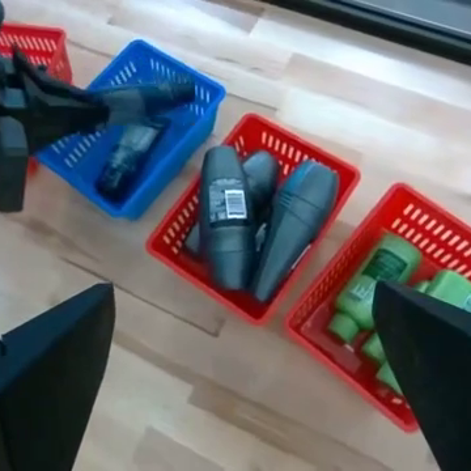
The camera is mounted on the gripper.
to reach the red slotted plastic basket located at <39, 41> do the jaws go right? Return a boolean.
false
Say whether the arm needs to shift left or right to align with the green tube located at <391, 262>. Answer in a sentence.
To center on the green tube located at <391, 262>, the arm must translate right.
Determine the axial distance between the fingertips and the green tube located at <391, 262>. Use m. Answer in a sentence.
Counting only the direction the gripper points, the green tube located at <391, 262> is ahead of the jaw tips by 0.221m.
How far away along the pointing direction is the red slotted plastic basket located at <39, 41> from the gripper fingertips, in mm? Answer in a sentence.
The red slotted plastic basket located at <39, 41> lies ahead of the gripper tips, along the gripper axis, by 377mm.
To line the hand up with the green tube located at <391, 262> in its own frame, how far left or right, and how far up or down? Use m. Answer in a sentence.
To center the green tube located at <391, 262> on the tool axis, the gripper moves 0.135m to the right and 0.088m down.
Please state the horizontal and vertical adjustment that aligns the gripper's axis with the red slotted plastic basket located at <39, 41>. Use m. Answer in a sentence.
In the gripper's own frame, pointing the fingers straight at the red slotted plastic basket located at <39, 41> calls for a shift of 0.188m to the left and 0.088m up.
